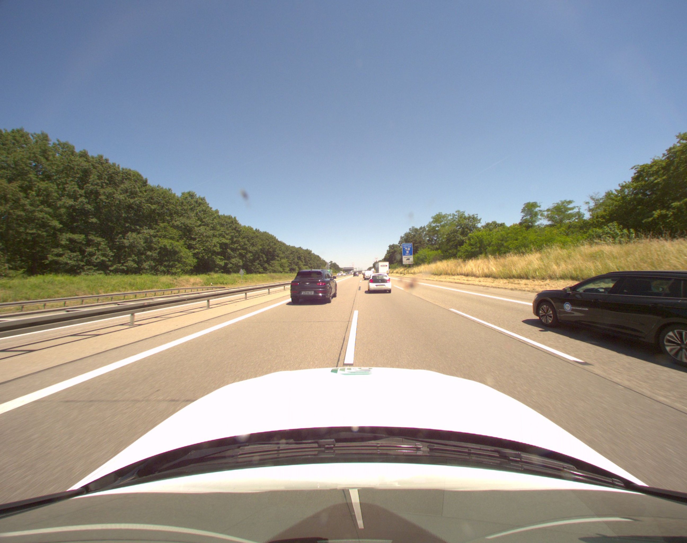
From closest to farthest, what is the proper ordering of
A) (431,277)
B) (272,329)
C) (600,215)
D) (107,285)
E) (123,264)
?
(272,329), (600,215), (107,285), (431,277), (123,264)

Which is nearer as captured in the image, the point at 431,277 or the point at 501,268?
the point at 501,268

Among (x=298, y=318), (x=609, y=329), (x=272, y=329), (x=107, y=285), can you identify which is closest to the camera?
(x=609, y=329)

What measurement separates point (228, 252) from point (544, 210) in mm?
73175

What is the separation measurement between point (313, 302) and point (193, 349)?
6.15m

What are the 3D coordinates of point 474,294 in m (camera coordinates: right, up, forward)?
(7.34, -1.44, 15.01)

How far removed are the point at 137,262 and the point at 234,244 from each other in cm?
3552

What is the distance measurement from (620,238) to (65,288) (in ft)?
154

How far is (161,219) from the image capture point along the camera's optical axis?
190ft

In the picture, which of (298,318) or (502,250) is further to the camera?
(502,250)

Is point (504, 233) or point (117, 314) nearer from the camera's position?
point (117, 314)

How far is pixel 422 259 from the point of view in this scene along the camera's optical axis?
68.2m

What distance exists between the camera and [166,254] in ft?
160

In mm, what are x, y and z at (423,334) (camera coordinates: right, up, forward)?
(1757, -1476, 5993)

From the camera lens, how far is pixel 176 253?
4887 centimetres

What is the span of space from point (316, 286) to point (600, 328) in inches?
324

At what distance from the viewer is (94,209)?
37.3 metres

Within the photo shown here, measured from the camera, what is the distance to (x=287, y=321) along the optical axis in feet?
26.4

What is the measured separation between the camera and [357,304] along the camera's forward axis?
11.8 meters

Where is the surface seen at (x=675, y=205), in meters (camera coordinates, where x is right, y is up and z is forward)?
(20.96, 4.09, 16.45)

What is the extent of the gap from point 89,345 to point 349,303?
8.66m

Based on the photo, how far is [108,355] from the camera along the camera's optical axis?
5025 mm

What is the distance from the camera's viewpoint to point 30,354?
5.20 m
